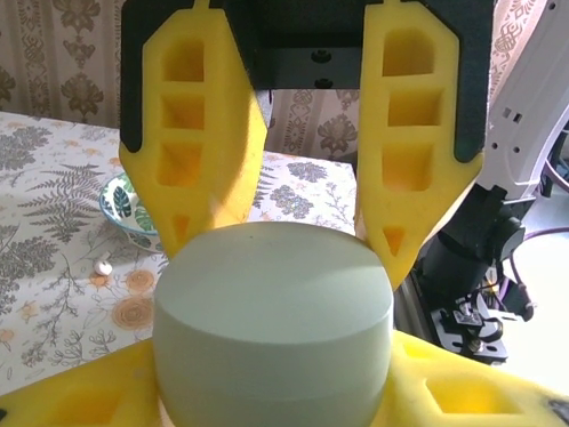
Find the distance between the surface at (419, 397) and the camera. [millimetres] 66
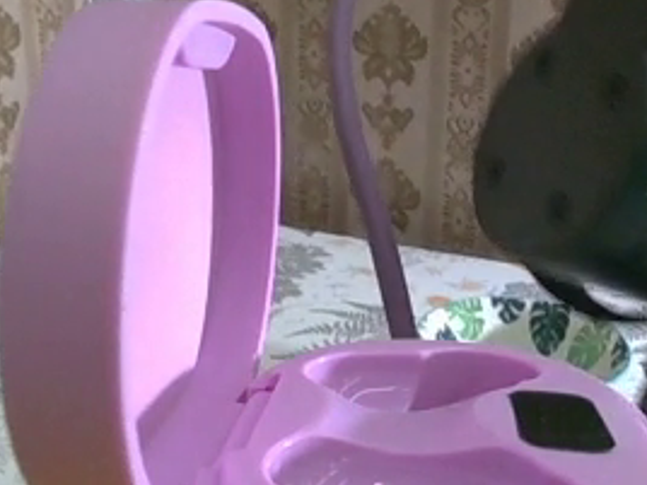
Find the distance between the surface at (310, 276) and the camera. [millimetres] 744
